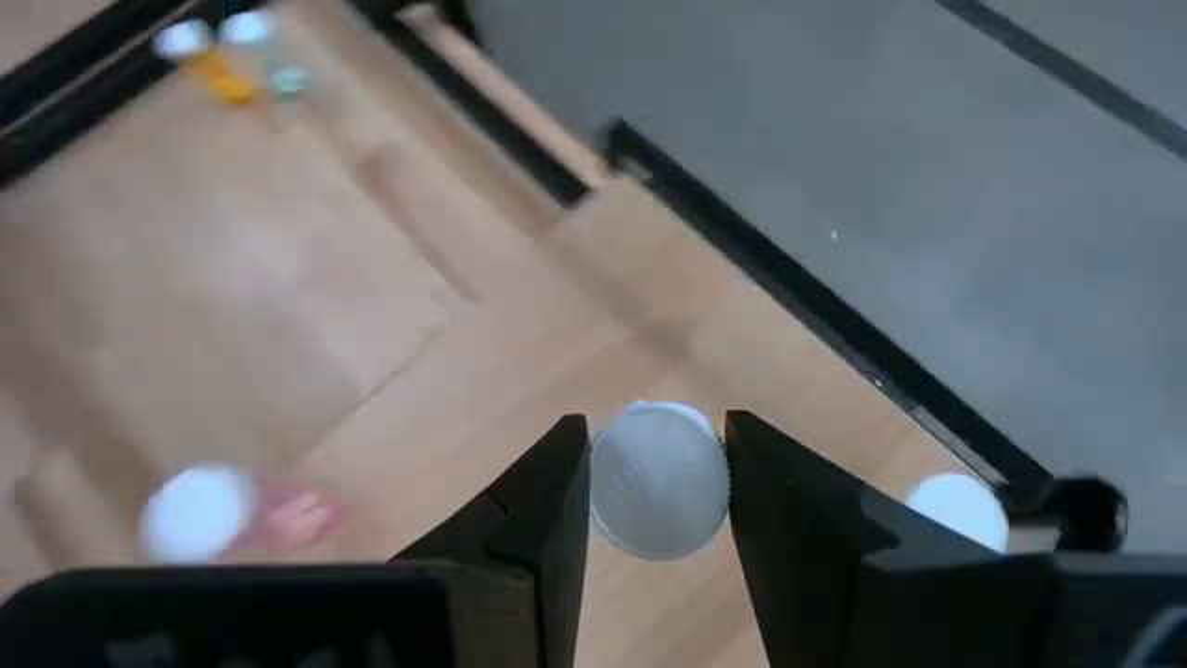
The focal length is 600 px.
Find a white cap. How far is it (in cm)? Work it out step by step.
Position in the image: (199, 511)
Edge pixels: (165, 483), (228, 546)
Size in the image = sqrt((228 - 165)^2 + (546 - 483)^2) = 89 px
Real size: about 2.7 cm
Distance from the camera = focal length * real size / size in the image = 600 * 2.7 / 89 = 18.2 cm
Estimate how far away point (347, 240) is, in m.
0.43
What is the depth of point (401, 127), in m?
0.46
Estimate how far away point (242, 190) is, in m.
0.45
